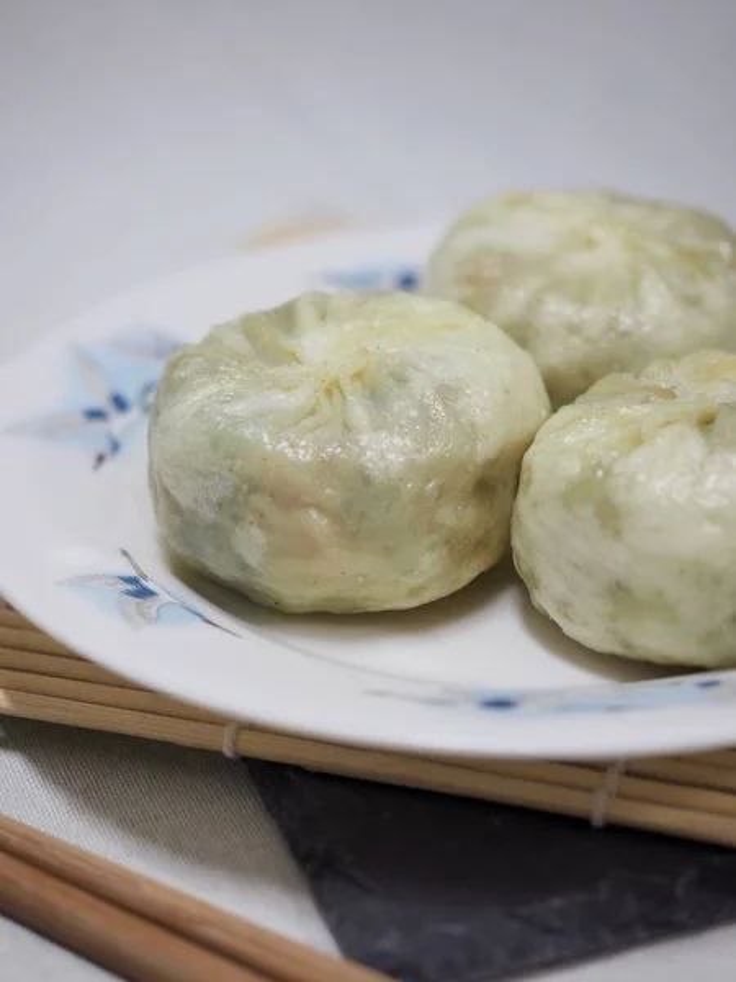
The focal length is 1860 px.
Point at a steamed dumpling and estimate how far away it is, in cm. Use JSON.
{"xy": [345, 450], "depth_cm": 29.0}
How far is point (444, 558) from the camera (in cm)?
29.7
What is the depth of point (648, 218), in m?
0.346
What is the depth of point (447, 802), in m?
0.273
